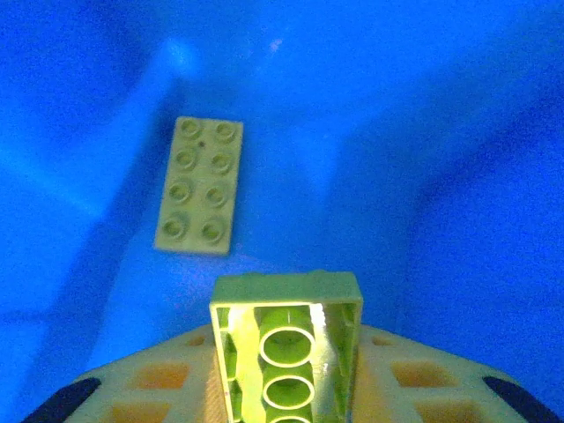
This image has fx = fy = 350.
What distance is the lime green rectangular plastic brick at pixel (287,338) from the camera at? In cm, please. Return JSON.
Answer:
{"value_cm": 8.3}
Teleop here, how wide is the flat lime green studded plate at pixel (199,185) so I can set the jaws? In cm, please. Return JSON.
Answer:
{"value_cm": 3.2}
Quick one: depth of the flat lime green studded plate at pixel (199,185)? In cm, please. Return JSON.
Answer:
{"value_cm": 15.8}
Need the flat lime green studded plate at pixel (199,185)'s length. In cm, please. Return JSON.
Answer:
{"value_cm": 6.4}
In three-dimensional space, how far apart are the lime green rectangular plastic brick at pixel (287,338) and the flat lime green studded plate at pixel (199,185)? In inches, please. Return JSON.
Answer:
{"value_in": 3.8}
